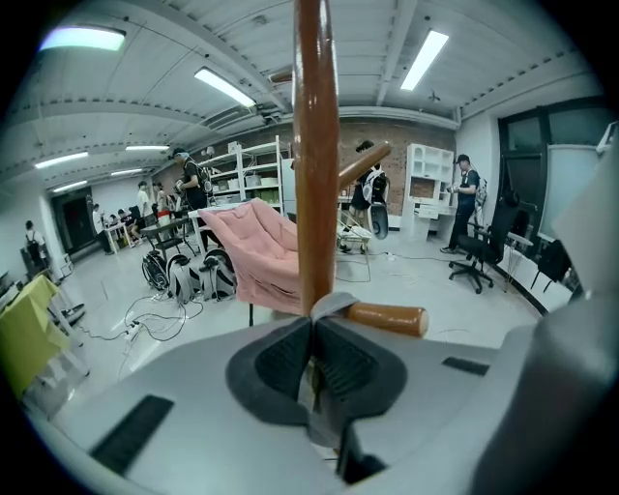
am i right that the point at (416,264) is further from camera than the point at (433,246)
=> No.
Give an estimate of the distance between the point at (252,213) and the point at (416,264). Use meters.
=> 1.98m.
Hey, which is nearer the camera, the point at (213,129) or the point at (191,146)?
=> The point at (213,129).
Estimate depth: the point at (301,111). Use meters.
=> 0.07m.
